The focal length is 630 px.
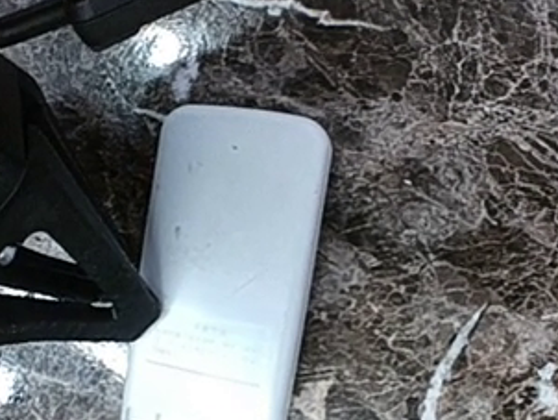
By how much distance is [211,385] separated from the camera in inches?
7.48

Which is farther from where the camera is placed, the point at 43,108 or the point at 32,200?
the point at 43,108

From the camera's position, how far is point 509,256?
19.5 centimetres

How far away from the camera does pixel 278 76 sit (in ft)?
0.686

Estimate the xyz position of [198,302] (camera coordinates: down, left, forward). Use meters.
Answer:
(0.028, 0.025, 0.191)

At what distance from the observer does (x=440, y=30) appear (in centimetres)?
20.2

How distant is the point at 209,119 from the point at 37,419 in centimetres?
12.8

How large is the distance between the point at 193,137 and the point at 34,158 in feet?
0.220

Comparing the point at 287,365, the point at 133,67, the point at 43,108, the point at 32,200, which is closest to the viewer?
the point at 32,200

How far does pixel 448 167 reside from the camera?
19.9cm

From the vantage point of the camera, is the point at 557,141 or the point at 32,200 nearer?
the point at 32,200

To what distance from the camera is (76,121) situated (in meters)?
0.219

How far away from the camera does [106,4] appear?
0.128 metres

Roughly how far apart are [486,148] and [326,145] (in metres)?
0.053

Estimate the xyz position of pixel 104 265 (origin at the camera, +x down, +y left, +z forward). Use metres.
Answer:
(0.015, 0.047, 0.166)

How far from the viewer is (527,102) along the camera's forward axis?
0.196m

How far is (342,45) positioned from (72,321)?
12.2 cm

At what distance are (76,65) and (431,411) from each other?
0.173m

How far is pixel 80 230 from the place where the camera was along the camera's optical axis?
0.503 feet

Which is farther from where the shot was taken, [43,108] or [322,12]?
[322,12]

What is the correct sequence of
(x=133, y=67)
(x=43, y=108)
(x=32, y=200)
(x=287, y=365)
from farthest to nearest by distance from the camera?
1. (x=133, y=67)
2. (x=287, y=365)
3. (x=43, y=108)
4. (x=32, y=200)

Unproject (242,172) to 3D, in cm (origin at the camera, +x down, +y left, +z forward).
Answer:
(-1.1, 1.1, 19.1)
